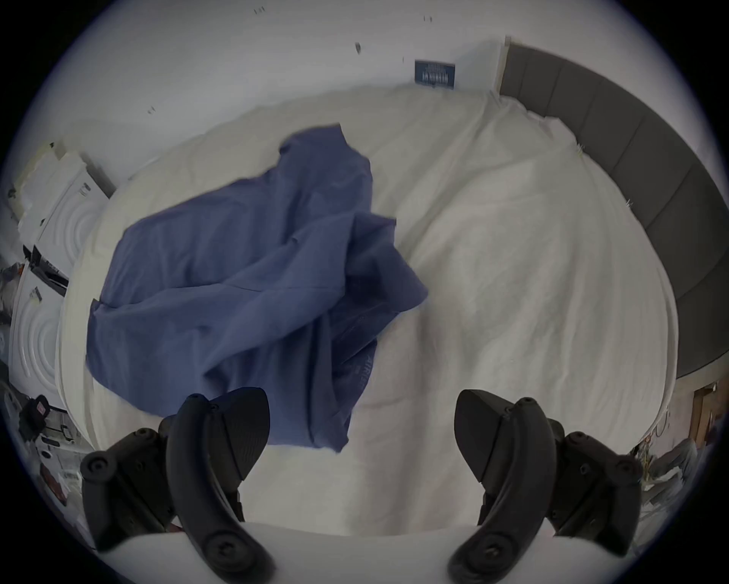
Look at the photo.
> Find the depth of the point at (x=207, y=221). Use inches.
9.0
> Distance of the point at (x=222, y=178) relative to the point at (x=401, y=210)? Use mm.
323
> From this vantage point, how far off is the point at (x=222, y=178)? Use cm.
29.4
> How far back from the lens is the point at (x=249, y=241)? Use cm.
22.5
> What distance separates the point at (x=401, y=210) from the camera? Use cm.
21.3
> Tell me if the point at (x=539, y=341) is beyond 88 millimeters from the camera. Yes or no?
Yes
